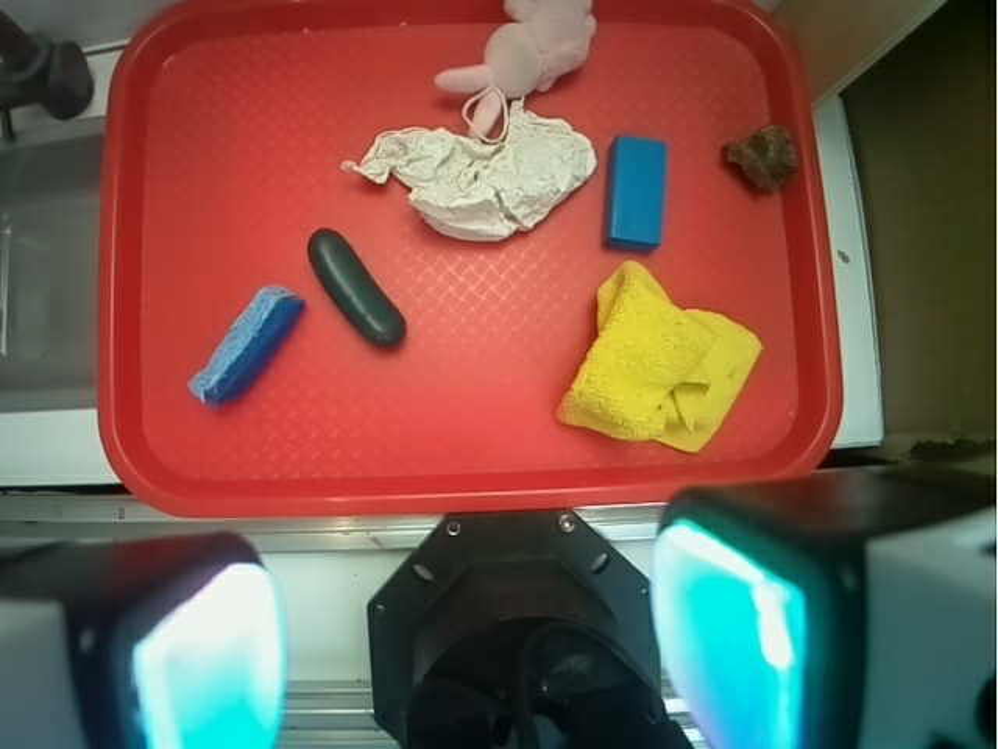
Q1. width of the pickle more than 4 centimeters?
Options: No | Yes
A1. No

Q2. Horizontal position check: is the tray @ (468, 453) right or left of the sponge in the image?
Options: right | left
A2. right

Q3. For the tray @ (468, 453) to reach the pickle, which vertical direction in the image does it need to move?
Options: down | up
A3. up

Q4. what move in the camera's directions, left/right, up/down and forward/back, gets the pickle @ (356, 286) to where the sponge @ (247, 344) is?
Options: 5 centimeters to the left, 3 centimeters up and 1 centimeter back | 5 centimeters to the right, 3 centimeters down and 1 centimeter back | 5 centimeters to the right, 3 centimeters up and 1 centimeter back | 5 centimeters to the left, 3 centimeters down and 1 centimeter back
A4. 5 centimeters to the left, 3 centimeters down and 1 centimeter back

